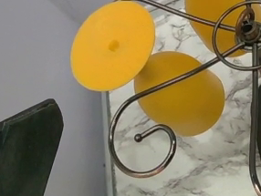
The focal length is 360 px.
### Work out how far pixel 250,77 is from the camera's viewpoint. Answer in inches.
Its depth is about 22.4 inches.

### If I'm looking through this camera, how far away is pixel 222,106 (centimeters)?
Approximately 37.5 centimeters.

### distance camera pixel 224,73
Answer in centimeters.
59.5 centimeters or so.

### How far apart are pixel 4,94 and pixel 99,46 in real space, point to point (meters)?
Approximately 0.285 meters.

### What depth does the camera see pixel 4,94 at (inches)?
Looks like 20.7 inches.

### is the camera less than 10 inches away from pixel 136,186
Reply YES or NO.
NO

